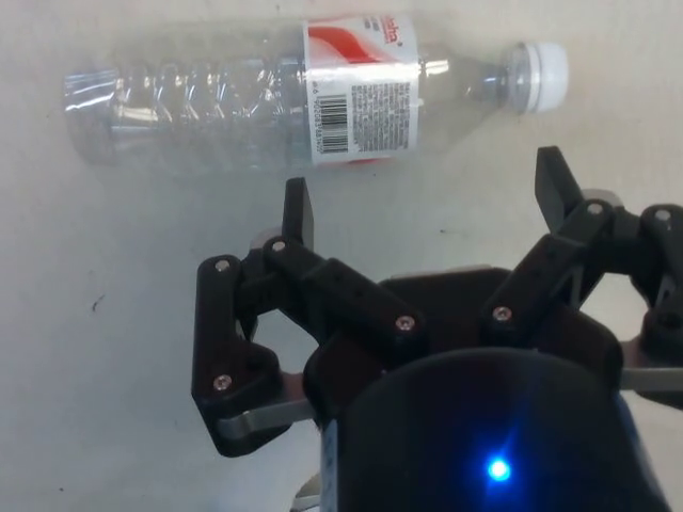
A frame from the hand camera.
<question>Compute the real length of the bottle located at [310, 99]. Give it in centimetres.</question>
<answer>24.9 cm</answer>
<question>Measure the width of the bottle located at [310, 99] from the image. Give it in centimetres.</question>
<answer>6.2 cm</answer>
